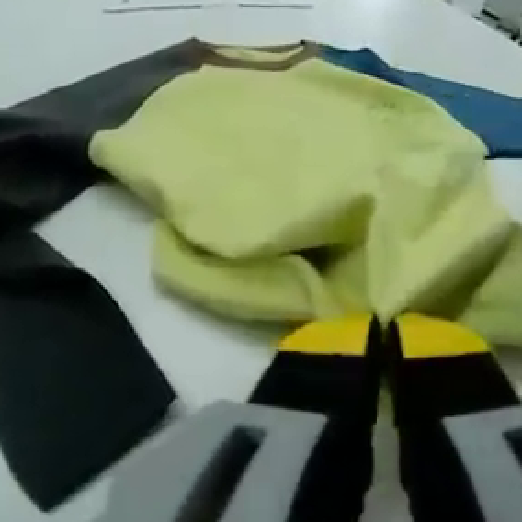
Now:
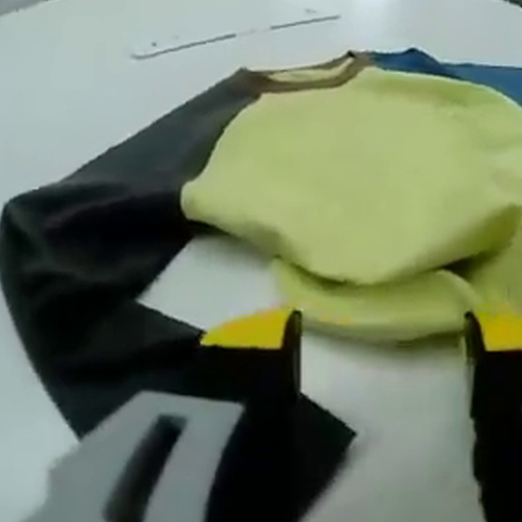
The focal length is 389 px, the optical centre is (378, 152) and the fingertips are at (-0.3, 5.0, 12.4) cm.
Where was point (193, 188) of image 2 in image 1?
[104, 138]
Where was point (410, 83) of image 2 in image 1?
[350, 80]
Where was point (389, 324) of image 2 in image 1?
[240, 300]
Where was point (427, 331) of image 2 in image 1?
[271, 314]
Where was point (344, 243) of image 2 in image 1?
[221, 215]
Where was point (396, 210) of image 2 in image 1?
[287, 194]
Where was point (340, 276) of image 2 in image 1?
[208, 245]
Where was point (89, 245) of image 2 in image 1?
[9, 170]
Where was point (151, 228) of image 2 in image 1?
[64, 167]
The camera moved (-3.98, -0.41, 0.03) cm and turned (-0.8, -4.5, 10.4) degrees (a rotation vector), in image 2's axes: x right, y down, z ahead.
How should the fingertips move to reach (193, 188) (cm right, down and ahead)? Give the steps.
In image 1: (104, 138)
Lens distortion: too large to triangulate
Depth ~ 19.5 cm
Right of the camera ~ -10.1 cm
Down from the camera ~ 2.0 cm
Offset = (right, down, depth) - fingertips = (-10.1, 2.0, 19.5) - (-0.3, 5.0, 12.4) = (-9.8, -3.0, 7.1) cm
Between the fingers? no
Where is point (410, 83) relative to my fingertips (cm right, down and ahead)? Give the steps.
In image 1: (350, 80)
Lens distortion: small
With the camera's turn undone = (350, 80) rotated by (0.8, 4.5, -10.4) degrees = (367, 78)
Parallax in x = 367 - 410 = -43 px
Pixels from centre = 367 - 378 = -11 px
Depth = (focal length * move right - pixels from centre * move ahead) / parallax = (389 * (-3.98) - (-11) * 0.03) / (-43) = (-1548.22 - (-0.33)) / (-43) = -1547.89 / (-43) = 36.0 cm
Right of the camera = (x - centre x) * depth / focal length = (410 - 378) * 36.0 / 389 = 3.0 cm
Down from the camera = (y - centre y) * depth / focal length = (83 - 152) * 36.0 / 389 = -6.4 cm
Offset = (right, down, depth) - fingertips = (3.0, -6.4, 36.0) - (-0.3, 5.0, 12.4) = (3.3, -11.4, 23.6) cm
Between the fingers? no
